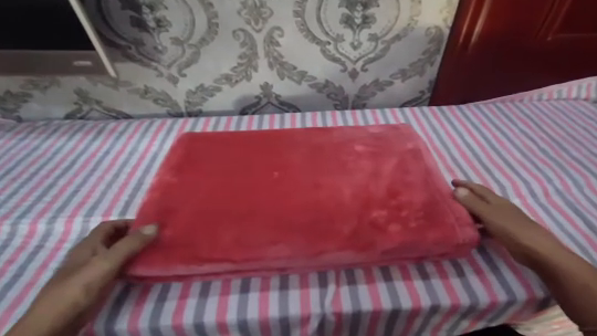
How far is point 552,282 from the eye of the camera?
0.958ft

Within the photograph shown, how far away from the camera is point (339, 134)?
0.527m

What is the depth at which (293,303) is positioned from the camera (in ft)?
1.168

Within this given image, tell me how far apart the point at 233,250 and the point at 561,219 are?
434mm

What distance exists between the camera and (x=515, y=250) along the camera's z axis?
12.49 inches

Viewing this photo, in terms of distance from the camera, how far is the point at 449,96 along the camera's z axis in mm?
739

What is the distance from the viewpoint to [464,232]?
1.111 feet

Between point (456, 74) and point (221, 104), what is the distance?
48.3cm

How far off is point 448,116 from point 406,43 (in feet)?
0.656

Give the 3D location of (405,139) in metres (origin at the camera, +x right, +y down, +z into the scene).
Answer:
(0.154, -0.052, 0.498)

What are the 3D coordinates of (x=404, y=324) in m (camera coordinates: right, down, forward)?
(0.120, 0.232, 0.374)

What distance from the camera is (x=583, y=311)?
0.271 meters

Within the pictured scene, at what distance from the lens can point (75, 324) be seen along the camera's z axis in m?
0.291

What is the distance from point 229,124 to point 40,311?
1.977m

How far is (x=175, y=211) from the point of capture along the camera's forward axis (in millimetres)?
395

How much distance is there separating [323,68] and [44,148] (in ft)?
1.759

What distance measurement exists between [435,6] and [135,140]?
611mm

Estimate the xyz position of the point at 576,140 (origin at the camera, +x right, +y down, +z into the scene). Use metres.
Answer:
(0.509, -0.064, 0.615)
